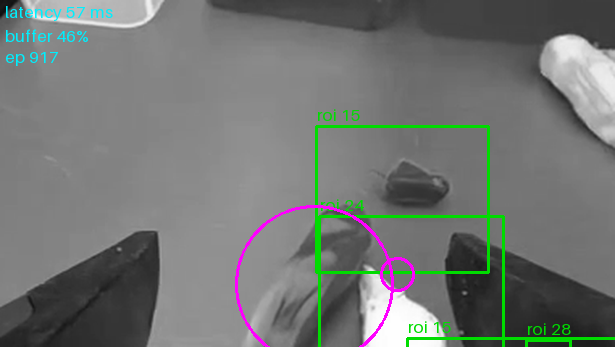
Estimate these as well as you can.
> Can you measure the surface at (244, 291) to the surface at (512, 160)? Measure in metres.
0.204
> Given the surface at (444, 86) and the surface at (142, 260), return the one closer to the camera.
surface at (142, 260)
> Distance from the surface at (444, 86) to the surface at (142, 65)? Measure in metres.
0.243
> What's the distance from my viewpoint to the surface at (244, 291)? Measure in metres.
0.287
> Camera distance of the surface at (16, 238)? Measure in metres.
0.300
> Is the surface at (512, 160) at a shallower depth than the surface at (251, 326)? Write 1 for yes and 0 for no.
0
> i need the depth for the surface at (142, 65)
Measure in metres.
0.419
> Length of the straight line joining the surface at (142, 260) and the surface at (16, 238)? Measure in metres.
0.256
